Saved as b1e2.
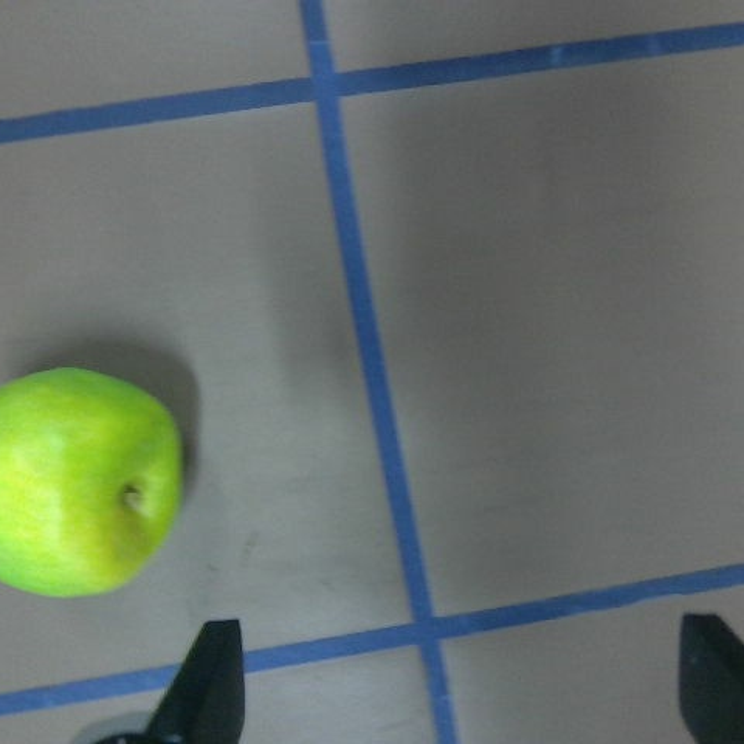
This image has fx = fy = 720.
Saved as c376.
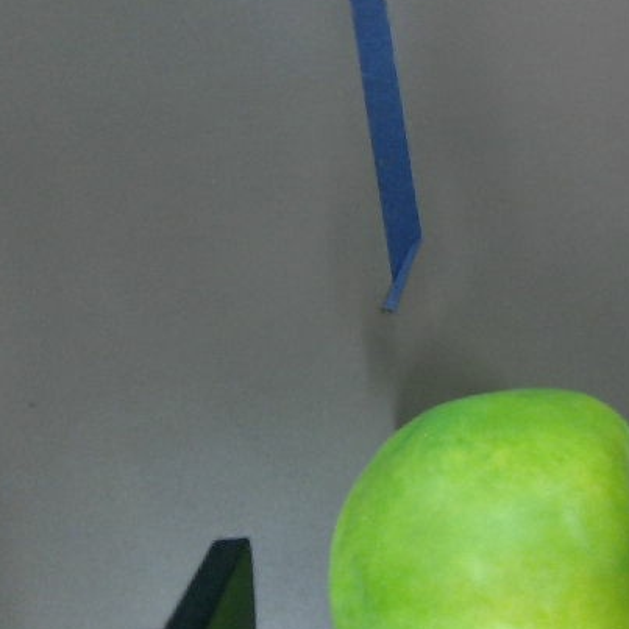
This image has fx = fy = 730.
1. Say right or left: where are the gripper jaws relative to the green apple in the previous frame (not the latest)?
right
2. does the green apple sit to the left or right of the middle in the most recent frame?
right
